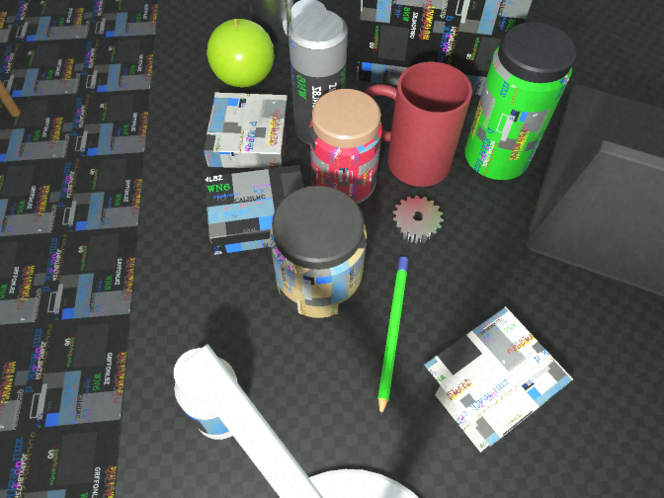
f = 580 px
### the box seen at <494, 378> vs the surface at <114, 120>, which is further away
Answer in a sentence.
That's the surface at <114, 120>.

### the jar seen at <318, 250> vs the mug seen at <423, 130>, which is further away
Answer in a sentence.
That's the mug.

### the surface at <54, 147> vs the surface at <231, 195>, which is further away
Answer in a sentence.
That's the surface at <54, 147>.

